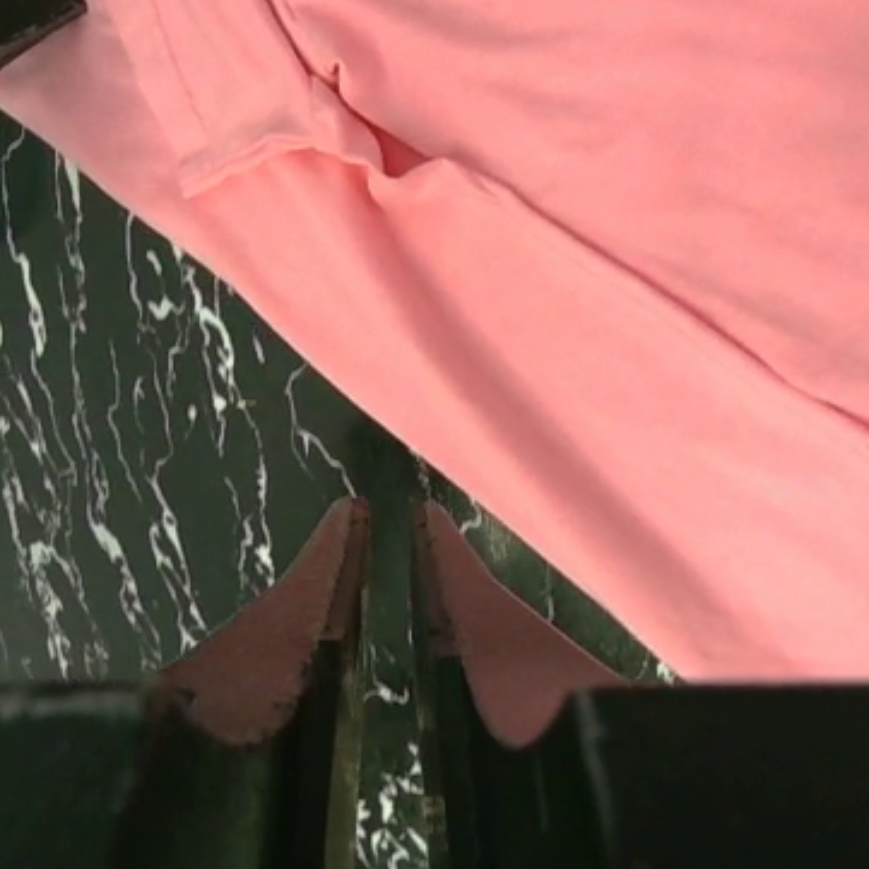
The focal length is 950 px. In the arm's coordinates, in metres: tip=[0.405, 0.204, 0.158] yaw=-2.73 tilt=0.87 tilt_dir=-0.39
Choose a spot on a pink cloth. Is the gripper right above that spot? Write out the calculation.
Pink cloth: at (689, 162)
Spot straight below the gripper: (724, 356)
Error right in the picture ≈ -0.013 m
Error up in the picture ≈ 0.049 m
Picture right, in the arm's axes = (cos(yaw), sin(yaw)) = (cos(-2.73), sin(-2.73)) = (-0.916, -0.400)
Picture up, in the arm's axes = (-sin(yaw), cos(yaw)) = (0.400, -0.916)
Move = error right * picture right + error up * picture up = -0.013 * (-0.916, -0.400) + 0.049 * (0.400, -0.916) = (0.032, -0.040) m
New position = tip + move = (0.405, 0.204) + (0.032, -0.040) = (0.437, 0.164) m
Distance to move = sqrt(0.032^2 + (-0.040)^2) = 0.051 m
Lined up (within 0.02 m)? 0.051 >= 0.02, so no
